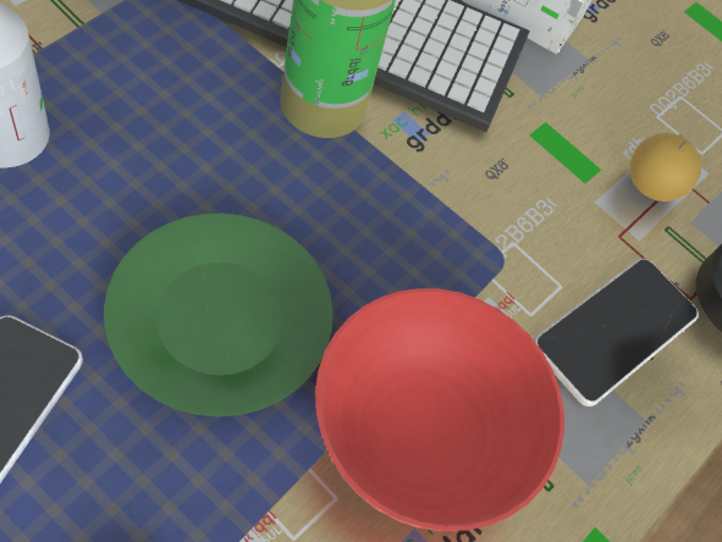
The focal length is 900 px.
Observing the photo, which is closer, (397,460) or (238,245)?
(397,460)

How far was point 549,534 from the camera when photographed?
633 millimetres

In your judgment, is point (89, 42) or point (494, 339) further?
point (89, 42)

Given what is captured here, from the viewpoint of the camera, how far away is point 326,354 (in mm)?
604

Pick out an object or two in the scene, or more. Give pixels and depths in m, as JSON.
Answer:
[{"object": "plate", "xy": [218, 314], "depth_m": 0.667}, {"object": "phone", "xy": [616, 331], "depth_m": 0.713}, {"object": "bowl", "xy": [439, 409], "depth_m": 0.660}]

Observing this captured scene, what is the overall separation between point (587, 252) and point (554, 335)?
0.094 meters

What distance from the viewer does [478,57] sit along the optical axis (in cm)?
82.2

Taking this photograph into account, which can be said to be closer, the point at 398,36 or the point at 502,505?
the point at 502,505

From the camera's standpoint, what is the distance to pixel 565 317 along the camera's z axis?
71.1 centimetres

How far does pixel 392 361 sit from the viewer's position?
0.664 m

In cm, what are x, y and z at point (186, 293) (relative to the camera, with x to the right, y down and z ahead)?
(-13.1, 1.7, 67.1)

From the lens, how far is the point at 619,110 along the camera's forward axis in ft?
2.760

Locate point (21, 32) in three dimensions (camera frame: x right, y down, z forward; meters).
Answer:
(-0.236, -0.166, 0.623)

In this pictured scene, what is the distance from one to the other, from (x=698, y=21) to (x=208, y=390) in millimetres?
637

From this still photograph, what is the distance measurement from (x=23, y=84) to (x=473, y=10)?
42.1 centimetres

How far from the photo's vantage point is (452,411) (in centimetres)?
66.1

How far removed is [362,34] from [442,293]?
201mm

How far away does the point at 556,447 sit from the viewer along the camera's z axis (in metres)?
0.600
